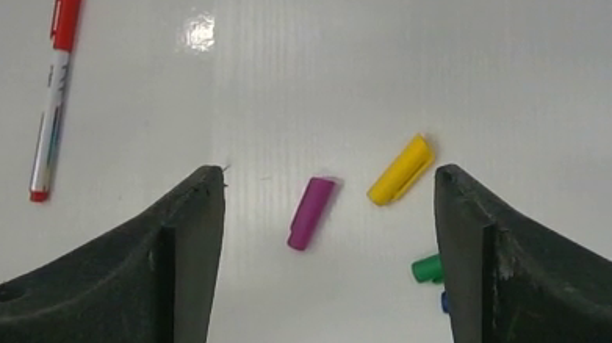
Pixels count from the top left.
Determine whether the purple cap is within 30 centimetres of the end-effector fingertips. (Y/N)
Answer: Y
